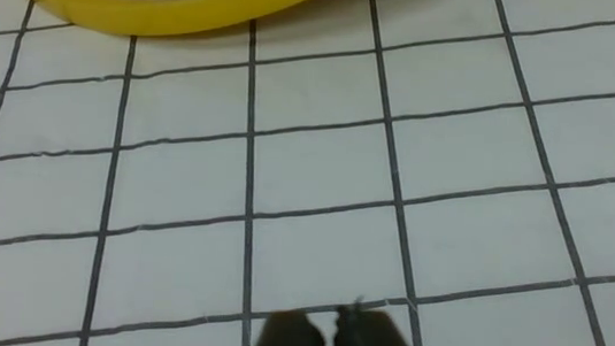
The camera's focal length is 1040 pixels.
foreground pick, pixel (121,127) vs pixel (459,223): pixel (459,223)
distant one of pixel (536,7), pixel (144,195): pixel (536,7)
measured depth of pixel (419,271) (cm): 30.6
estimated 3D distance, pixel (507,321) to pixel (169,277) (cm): 10.0
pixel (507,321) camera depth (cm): 29.1
